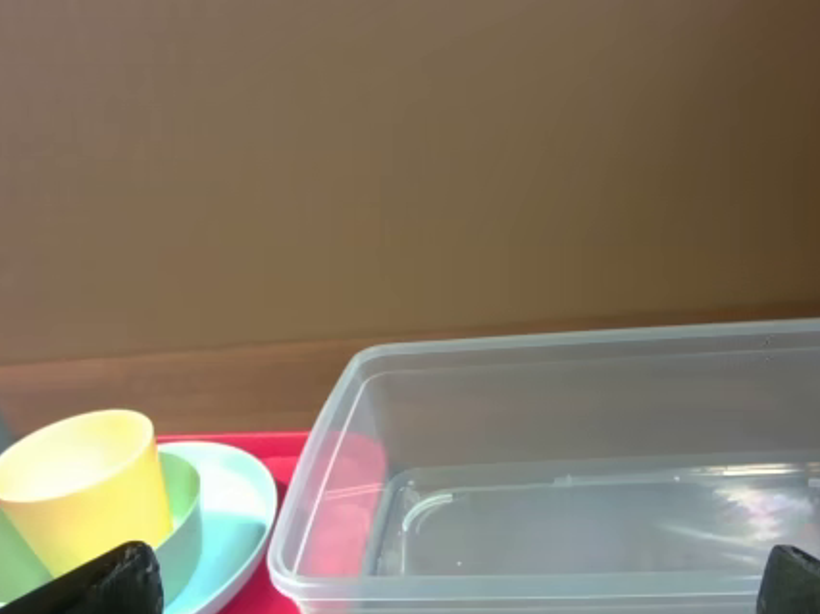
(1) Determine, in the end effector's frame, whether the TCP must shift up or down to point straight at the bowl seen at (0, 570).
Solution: In gripper coordinates, the vertical direction toward the bowl seen at (0, 570) is down.
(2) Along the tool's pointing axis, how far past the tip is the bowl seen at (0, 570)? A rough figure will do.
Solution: 16 centimetres or so.
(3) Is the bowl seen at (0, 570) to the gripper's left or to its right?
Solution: The answer is left.
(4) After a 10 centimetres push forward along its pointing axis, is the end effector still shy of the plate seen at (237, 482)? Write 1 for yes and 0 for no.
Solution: 1
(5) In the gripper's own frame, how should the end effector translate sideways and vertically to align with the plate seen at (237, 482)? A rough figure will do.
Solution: You'd move 14 centimetres to the left and 17 centimetres down.
